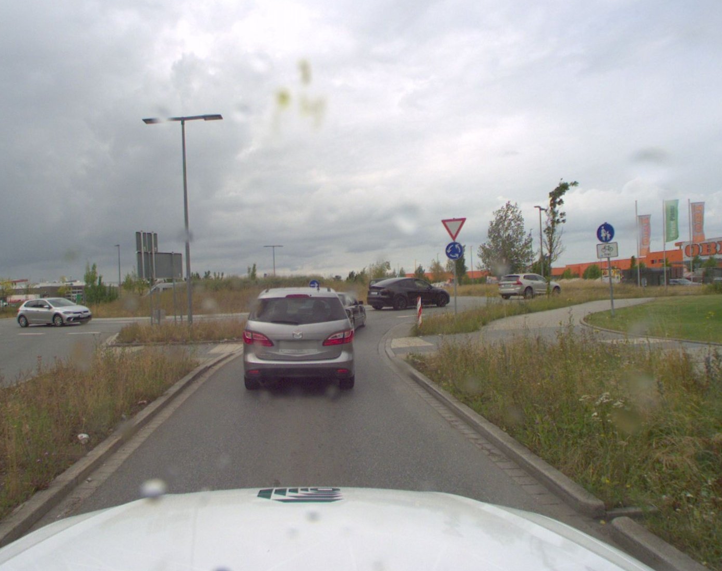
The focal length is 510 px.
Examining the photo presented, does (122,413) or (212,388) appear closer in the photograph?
(122,413)

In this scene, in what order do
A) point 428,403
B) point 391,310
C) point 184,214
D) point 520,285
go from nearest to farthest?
point 428,403 < point 184,214 < point 391,310 < point 520,285

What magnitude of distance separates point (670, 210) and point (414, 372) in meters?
60.1

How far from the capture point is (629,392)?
4649mm

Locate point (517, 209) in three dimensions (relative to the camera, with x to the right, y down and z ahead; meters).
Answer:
(18.55, -9.22, 65.71)

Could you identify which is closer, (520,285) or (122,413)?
(122,413)

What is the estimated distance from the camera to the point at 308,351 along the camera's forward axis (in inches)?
293

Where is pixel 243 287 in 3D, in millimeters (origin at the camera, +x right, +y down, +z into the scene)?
(-7987, 138, 33002)

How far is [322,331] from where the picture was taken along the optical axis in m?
7.32

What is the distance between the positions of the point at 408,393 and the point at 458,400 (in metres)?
1.10

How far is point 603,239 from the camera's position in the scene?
16.9 metres

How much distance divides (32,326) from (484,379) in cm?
2569

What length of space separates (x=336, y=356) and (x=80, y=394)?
3466mm

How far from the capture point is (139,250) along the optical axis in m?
16.0

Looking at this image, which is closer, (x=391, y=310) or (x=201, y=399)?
(x=201, y=399)

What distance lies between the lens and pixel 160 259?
16.7 meters

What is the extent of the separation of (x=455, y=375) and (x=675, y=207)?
61217 millimetres

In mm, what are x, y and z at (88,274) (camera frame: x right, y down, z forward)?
(-36305, -1459, 62801)

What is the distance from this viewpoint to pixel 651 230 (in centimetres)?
5829

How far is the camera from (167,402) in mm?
6654

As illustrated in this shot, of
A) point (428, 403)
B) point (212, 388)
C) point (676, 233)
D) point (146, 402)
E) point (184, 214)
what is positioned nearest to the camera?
point (146, 402)

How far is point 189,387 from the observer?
25.9ft

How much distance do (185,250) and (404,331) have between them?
24.4 ft
